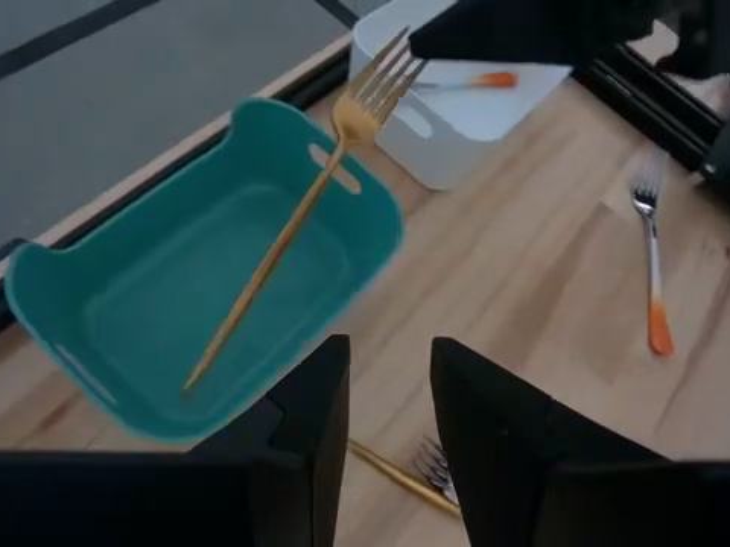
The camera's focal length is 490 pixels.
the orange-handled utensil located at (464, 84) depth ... 475 millimeters.
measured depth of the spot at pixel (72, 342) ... 280 millimeters.
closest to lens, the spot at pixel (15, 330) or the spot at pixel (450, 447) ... The spot at pixel (450, 447).
